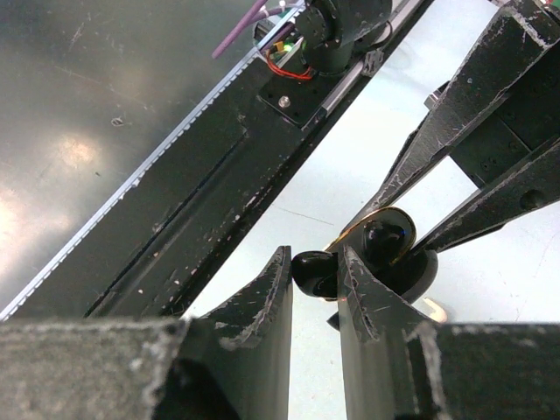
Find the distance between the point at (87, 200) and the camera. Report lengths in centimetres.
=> 44.5 centimeters
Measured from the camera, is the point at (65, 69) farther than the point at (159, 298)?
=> yes
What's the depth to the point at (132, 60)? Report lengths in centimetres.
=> 49.2 centimeters
